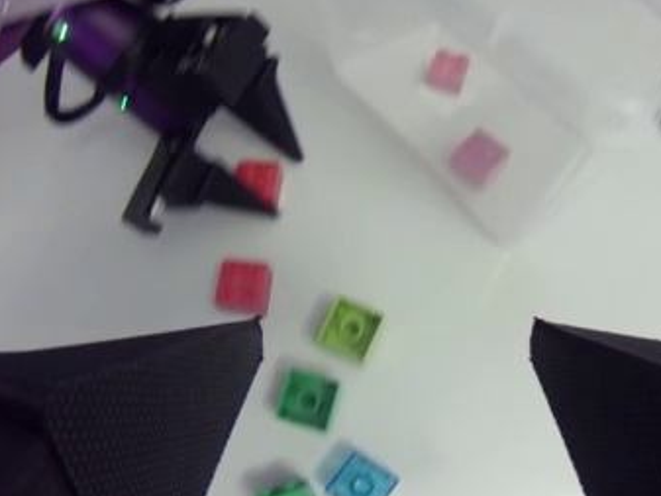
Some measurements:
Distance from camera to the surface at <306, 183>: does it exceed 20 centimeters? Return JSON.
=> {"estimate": true}
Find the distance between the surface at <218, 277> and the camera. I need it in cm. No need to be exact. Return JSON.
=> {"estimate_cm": 31}
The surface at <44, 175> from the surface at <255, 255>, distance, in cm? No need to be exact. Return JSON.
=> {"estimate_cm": 25}
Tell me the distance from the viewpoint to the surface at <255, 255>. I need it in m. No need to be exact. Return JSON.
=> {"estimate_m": 0.31}
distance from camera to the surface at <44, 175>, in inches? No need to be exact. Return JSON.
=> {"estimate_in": 14}
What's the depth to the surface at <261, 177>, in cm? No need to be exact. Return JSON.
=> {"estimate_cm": 32}
